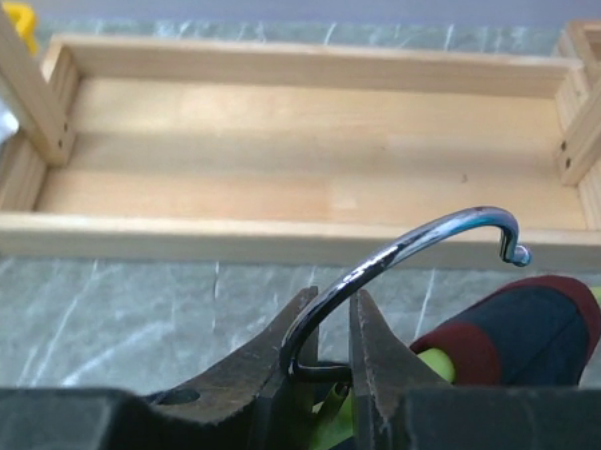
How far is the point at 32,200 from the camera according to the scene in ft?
1.684

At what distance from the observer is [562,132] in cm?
56.0

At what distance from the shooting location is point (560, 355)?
17.6 centimetres

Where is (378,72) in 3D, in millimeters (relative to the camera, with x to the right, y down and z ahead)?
(86, -167, 574)

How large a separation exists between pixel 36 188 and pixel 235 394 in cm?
50.6

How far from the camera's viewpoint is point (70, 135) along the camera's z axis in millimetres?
550

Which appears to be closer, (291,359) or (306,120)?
(291,359)

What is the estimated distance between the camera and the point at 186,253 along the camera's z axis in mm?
480

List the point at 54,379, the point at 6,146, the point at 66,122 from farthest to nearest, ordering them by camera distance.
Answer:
1. the point at 66,122
2. the point at 6,146
3. the point at 54,379

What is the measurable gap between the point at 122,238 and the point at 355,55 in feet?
0.987

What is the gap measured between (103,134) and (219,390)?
53.5 centimetres

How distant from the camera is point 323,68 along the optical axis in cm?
57.5

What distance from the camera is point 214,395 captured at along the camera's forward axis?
0.247ft

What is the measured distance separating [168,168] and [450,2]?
39.6 centimetres

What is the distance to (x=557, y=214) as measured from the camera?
0.508 meters

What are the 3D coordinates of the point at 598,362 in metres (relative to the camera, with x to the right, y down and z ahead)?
(0.263, 0.121, 0.435)

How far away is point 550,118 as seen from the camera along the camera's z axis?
0.571 metres

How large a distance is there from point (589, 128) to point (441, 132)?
15.0 cm

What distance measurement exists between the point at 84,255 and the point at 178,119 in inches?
6.87

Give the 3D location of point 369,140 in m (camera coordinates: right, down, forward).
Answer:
(0.074, -0.089, 0.557)

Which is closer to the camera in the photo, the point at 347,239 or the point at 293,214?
the point at 347,239

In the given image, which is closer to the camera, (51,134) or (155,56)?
(51,134)

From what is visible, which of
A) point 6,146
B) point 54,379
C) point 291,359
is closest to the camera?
point 291,359
